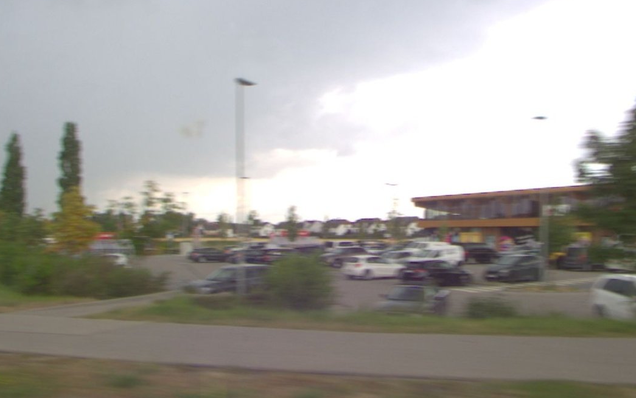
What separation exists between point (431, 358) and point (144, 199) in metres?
16.1

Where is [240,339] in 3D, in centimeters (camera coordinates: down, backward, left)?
(204, -890, 117)

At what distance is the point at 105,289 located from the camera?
15870 mm

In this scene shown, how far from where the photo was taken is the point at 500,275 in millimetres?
33591

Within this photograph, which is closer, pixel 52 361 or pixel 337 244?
pixel 52 361

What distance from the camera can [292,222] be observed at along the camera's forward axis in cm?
5258

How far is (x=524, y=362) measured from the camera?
6995mm

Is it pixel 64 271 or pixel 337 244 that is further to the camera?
pixel 337 244

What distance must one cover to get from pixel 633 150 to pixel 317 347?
841 cm

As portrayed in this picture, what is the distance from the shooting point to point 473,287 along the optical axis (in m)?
32.5

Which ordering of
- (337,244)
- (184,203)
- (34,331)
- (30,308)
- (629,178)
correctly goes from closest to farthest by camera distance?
(34,331) < (629,178) < (30,308) < (184,203) < (337,244)

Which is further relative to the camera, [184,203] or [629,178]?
[184,203]

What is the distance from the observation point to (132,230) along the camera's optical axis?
21072 millimetres

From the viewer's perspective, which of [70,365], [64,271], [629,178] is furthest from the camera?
[64,271]

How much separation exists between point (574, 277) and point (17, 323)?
116 ft

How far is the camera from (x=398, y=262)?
131 ft

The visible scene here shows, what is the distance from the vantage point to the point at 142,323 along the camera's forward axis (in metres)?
10.7

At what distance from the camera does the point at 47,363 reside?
7.13 meters

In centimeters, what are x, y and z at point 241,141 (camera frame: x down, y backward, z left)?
(-204, -2285, 288)

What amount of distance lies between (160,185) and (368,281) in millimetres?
17810

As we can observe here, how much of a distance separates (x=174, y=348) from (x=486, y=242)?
241ft

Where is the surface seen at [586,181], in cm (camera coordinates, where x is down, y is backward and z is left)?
(-39, -1381, -625)

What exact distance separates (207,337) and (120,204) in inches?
519
